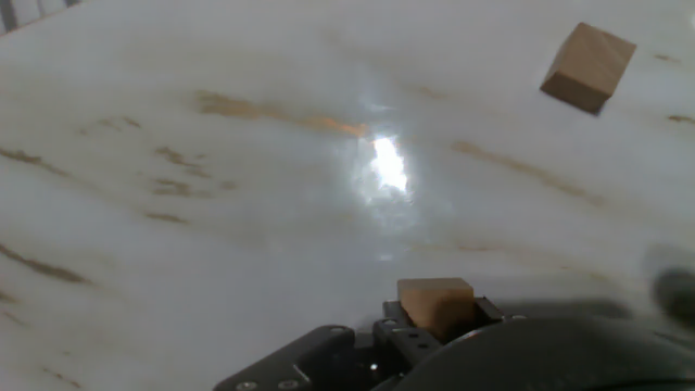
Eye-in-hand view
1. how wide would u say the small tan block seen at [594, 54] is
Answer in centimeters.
3.2
